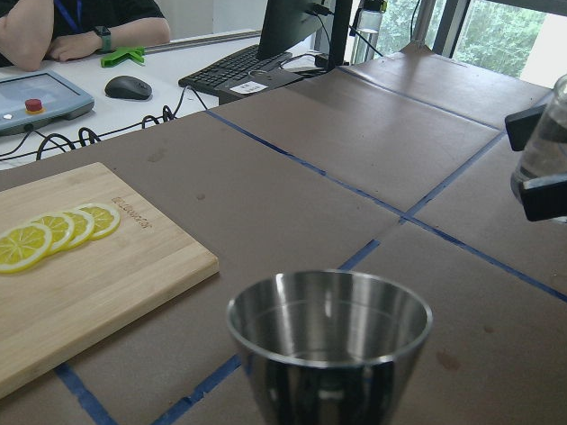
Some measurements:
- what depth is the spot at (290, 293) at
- The camera sees the spot at (290, 293) at a depth of 19.1 centimetres.
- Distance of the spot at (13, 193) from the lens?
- Relative to the camera, the spot at (13, 193) sits at a depth of 46.1 centimetres.
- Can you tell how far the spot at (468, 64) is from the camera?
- The distance from the camera to the spot at (468, 64) is 116.9 centimetres.
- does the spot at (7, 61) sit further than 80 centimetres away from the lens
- Yes.
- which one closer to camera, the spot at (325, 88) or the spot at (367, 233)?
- Between the spot at (325, 88) and the spot at (367, 233), the one closer to the camera is the spot at (367, 233).
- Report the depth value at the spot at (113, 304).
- The camera's distance to the spot at (113, 304) comes out to 35.4 centimetres.
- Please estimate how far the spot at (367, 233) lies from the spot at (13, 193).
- Straight-line distance, the spot at (367, 233) to the spot at (13, 193): 40.3 centimetres.
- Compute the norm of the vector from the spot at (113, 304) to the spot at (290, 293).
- The 3D distance between the spot at (113, 304) and the spot at (290, 293) comes to 22.3 centimetres.
